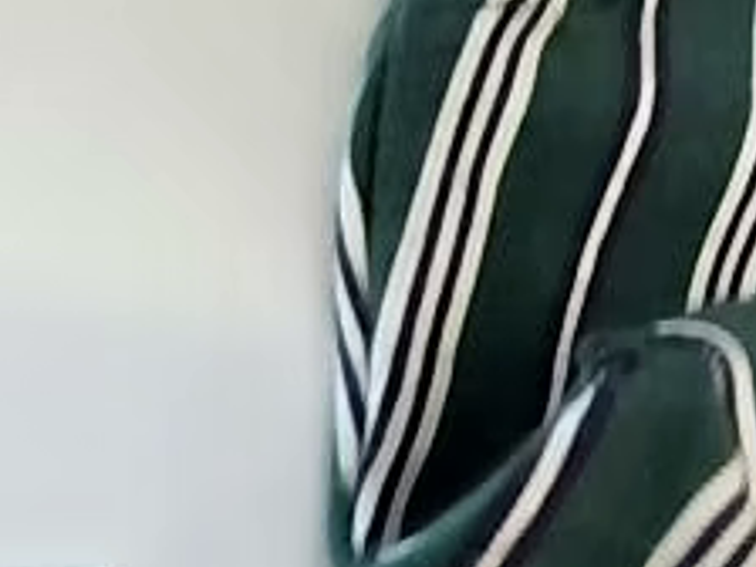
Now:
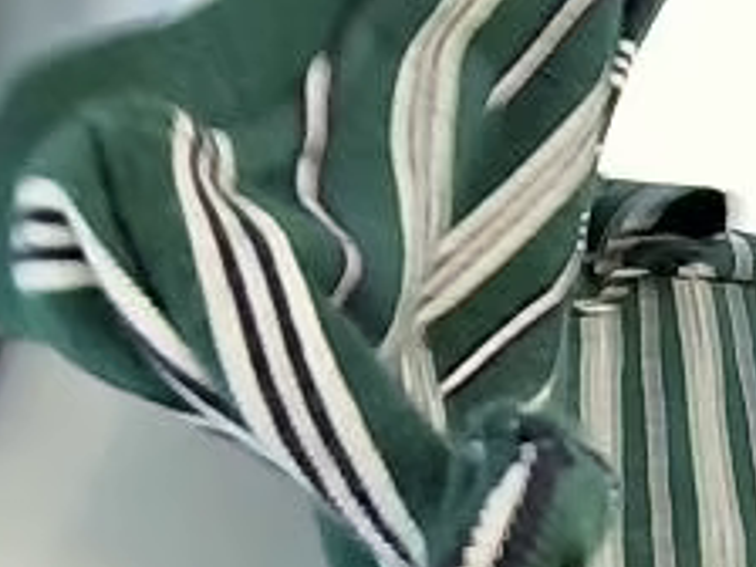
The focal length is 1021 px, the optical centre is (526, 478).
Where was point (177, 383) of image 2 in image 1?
moved
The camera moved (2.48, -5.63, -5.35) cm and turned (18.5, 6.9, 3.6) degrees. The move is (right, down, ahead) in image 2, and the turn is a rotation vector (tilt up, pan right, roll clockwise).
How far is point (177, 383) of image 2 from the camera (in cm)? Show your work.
Same point in image 1: it moved, so can't triangulate
Estimated depth: about 9.4 cm
